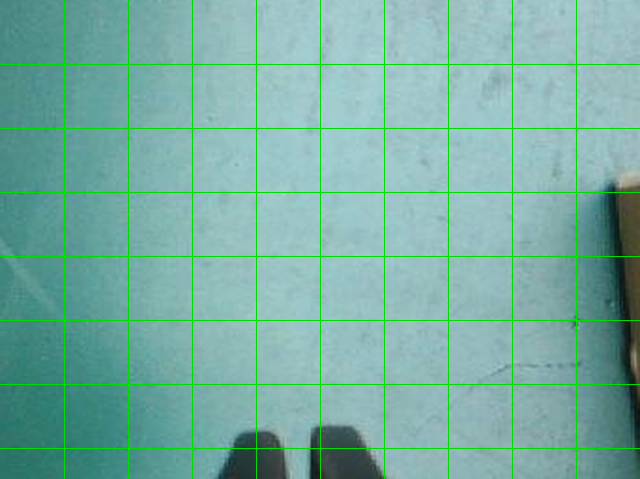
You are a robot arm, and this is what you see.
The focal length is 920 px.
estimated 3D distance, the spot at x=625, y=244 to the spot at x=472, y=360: 0.062 m.
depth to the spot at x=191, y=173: 0.261 m.
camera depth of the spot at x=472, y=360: 0.279 m.
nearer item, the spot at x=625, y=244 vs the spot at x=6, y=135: The spot at x=6, y=135.
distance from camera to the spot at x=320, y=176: 0.271 m.
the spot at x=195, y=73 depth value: 0.264 m.
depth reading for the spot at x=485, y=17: 0.291 m.
